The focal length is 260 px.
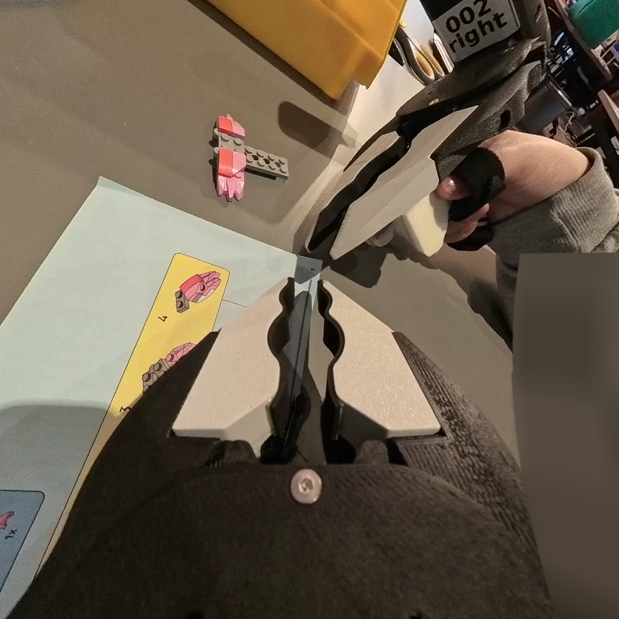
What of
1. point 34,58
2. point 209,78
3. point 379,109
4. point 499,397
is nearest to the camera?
point 34,58

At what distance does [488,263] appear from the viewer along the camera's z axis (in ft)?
0.955

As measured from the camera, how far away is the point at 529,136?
0.164 metres

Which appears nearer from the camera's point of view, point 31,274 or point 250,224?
point 31,274

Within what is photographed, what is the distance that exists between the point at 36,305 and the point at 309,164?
7.43 inches

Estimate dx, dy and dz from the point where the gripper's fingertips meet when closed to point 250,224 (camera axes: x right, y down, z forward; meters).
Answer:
(-0.038, -0.038, 0.012)

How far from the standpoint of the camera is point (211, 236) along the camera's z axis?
0.149 meters

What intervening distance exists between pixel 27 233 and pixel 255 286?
3.93 inches

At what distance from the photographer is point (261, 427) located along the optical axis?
0.068m

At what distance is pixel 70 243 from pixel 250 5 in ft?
0.791

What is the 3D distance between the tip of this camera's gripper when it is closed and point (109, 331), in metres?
0.099

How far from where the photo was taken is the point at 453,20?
152 mm

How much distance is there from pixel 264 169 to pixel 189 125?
0.053 meters

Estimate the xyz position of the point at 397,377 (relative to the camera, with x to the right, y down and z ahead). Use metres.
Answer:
(0.027, 0.020, 0.078)

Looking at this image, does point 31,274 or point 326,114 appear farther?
point 326,114

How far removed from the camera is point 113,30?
166mm

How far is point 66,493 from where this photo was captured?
91mm

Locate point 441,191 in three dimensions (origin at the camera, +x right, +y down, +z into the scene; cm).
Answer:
(7.3, -6.5, 14.3)

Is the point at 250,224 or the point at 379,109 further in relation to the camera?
the point at 379,109

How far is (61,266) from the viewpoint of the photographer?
113mm

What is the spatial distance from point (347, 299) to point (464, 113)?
0.116m

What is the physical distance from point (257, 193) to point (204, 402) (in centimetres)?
14.8

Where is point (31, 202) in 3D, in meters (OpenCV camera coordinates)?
(-0.124, -0.048, 0.116)

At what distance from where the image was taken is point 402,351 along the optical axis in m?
0.087

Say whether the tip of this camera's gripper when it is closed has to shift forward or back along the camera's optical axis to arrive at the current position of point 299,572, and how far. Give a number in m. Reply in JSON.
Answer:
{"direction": "back", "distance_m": 0.112}

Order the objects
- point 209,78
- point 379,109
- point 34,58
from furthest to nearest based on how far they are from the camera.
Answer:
point 379,109
point 209,78
point 34,58

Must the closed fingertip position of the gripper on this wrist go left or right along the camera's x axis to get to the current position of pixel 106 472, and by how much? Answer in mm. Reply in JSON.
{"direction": "left", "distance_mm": 44}
